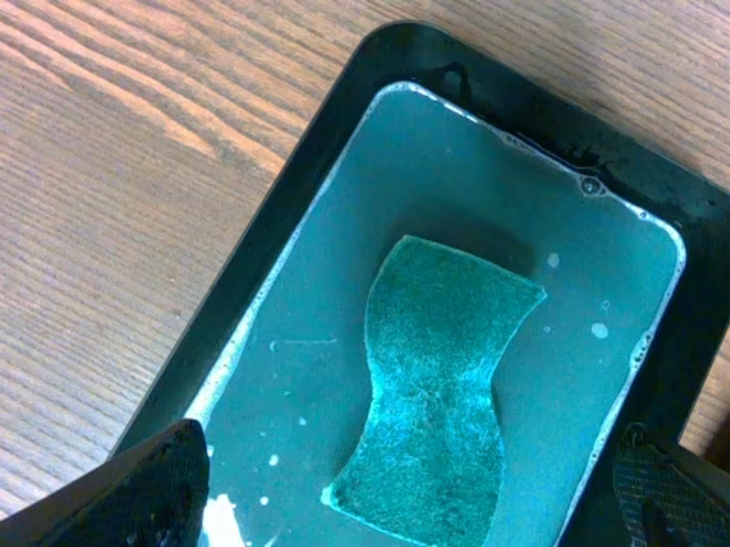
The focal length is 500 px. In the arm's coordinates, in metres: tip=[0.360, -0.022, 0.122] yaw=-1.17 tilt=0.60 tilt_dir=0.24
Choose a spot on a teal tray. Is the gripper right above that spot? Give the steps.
Teal tray: at (303, 289)
Spot straight below the gripper: (380, 392)
Offset right in the picture ~ -0.035 m
Offset up in the picture ~ 0.043 m
Picture right, in the arm's axes = (cos(yaw), sin(yaw)) = (cos(-1.17), sin(-1.17)) = (0.390, -0.921)
Picture up, in the arm's axes = (-sin(yaw), cos(yaw)) = (0.921, 0.390)
Move = offset right * picture right + offset up * picture up = -0.035 * (0.390, -0.921) + 0.043 * (0.921, 0.390) = (0.026, 0.049) m
Target = tip + move = (0.360, -0.022) + (0.026, 0.049) = (0.386, 0.027) m
Length of the move = sqrt(0.026**2 + 0.049**2) = 0.055 m
Lined up (within 0.02 m)? 0.055 >= 0.02, so no
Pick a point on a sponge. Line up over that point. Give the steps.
Sponge: at (440, 379)
Spot straight below the gripper: (380, 392)
Offset right in the picture ~ 0.023 m
Offset up in the picture ~ 0.005 m
Picture right, in the arm's axes = (cos(yaw), sin(yaw)) = (cos(-1.17), sin(-1.17)) = (0.390, -0.921)
Picture up, in the arm's axes = (-sin(yaw), cos(yaw)) = (0.921, 0.390)
Move = offset right * picture right + offset up * picture up = 0.023 * (0.390, -0.921) + 0.005 * (0.921, 0.390) = (0.014, -0.019) m
Target = tip + move = (0.360, -0.022) + (0.014, -0.019) = (0.374, -0.041) m
Length of the move = sqrt(0.014**2 + (-0.019)**2) = 0.024 m
Lined up already (within 0.02 m)? 0.024 >= 0.02, so no
